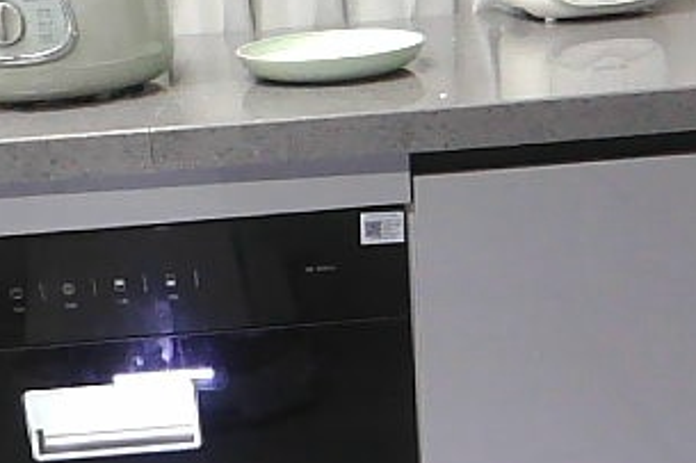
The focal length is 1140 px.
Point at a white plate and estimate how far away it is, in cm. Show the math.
Position in the image: (375, 55)
Edges: (243, 61), (418, 50)
Size in pixels = sqrt((418 - 243)**2 + (61 - 50)**2) = 175 px
Real size ~ 17.5 cm
Distance = focal length * real size / size in pixels = 1140 * 17.5 / 175 = 114.0 cm
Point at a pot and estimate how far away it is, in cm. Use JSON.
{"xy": [35, 30], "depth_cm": 105.7}
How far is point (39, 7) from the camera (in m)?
1.052
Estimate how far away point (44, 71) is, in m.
1.075
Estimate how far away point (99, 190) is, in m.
1.015
